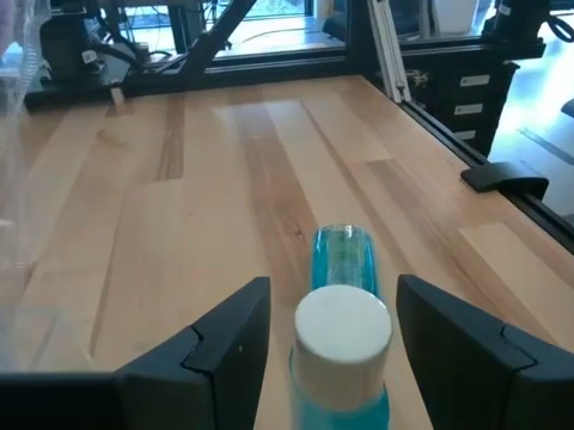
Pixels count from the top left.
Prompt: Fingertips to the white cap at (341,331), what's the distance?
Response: About 0.022 meters.

